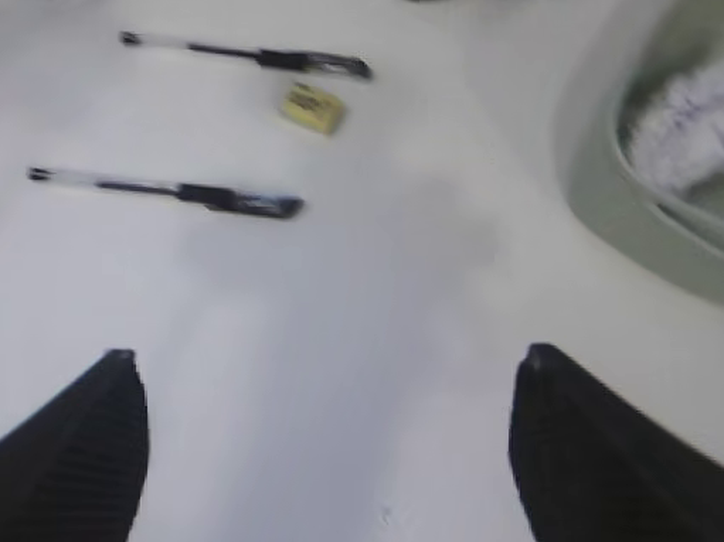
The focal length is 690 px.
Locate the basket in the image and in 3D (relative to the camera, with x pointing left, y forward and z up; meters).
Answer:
[669, 212], at (-0.135, 0.313, 0.026)

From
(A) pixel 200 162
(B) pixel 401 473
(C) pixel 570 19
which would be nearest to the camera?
(B) pixel 401 473

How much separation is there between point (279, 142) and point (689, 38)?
0.849ft

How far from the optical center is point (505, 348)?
1.235ft

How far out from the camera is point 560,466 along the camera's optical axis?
102 mm

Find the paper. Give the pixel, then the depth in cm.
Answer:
(713, 122), 36.7 cm

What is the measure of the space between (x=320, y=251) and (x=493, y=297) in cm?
9.7

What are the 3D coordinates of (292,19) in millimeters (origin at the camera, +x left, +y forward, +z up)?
(43, 424, 158)

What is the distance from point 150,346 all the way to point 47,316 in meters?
0.057

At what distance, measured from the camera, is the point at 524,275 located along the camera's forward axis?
1.272 feet

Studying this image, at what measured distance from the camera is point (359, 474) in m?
0.355

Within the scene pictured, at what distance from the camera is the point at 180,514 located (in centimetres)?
34.5

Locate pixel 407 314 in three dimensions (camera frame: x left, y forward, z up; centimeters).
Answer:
(-2.4, 37.8, -2.3)

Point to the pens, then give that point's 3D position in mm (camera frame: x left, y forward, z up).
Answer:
(165, 188), at (111, 387, 46)

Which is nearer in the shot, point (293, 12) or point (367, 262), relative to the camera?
point (367, 262)

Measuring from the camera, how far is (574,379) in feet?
0.343

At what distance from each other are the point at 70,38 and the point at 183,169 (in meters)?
0.114

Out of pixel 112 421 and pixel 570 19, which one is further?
pixel 570 19

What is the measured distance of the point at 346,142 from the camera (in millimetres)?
403

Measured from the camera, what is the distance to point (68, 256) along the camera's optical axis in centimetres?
37.4
